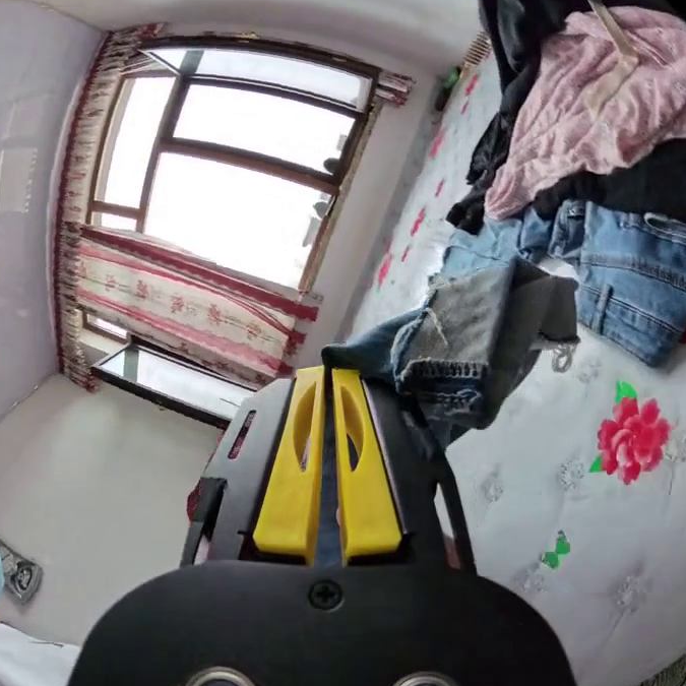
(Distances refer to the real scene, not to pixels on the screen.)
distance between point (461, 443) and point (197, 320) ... 2033 millimetres
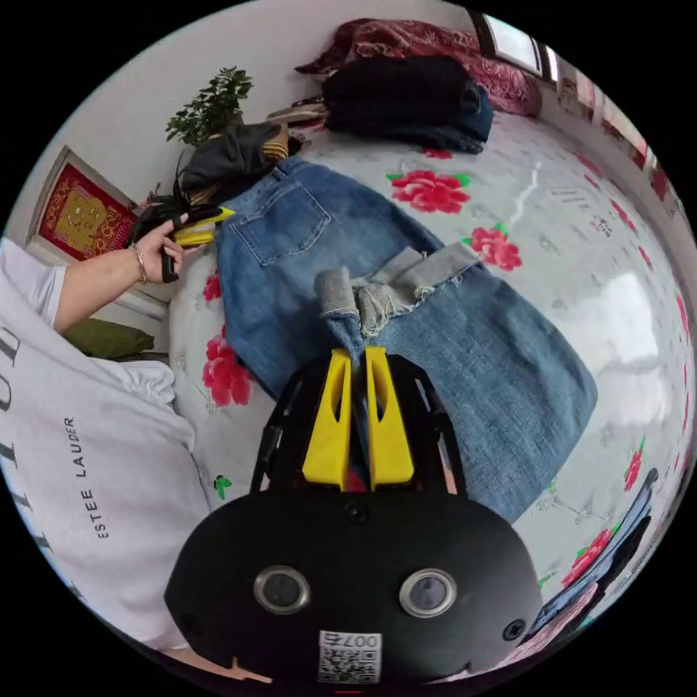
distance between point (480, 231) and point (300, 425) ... 315 millimetres
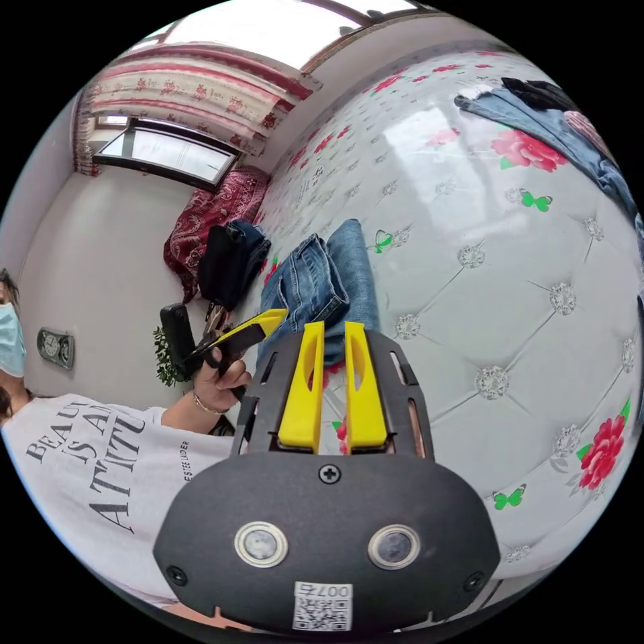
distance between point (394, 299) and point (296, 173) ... 1056 millimetres
